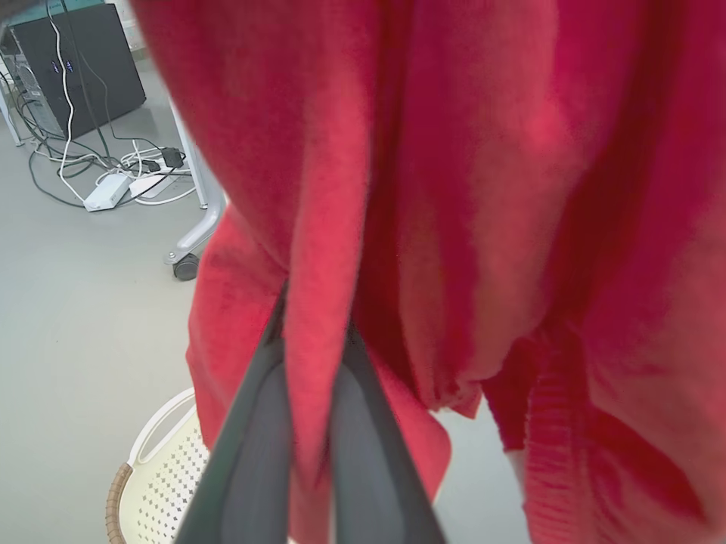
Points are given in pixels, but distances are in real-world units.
Q1. The spot at [122, 246] from the spot at [168, 240], distance?
A1. 0.12 meters

Q2. Measure the straight-line distance from the spot at [169, 298] to the spot at [138, 143].
A2. 0.98 meters

Q3. If you stretched a string from the spot at [503, 493] straight to the spot at [476, 452], how long would it be?
A3. 0.06 meters

Q4. Could you estimate how far the spot at [503, 493] is from the camera?
A4. 0.52 meters

Q5. i need the depth for the spot at [476, 452]
A5. 0.55 meters

